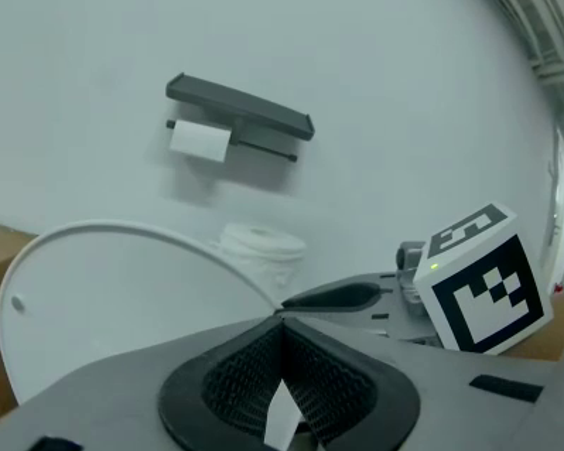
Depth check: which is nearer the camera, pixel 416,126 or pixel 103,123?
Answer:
Pixel 103,123.
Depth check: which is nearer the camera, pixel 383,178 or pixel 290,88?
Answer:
Pixel 290,88.
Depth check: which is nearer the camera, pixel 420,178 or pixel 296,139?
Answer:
Pixel 296,139.
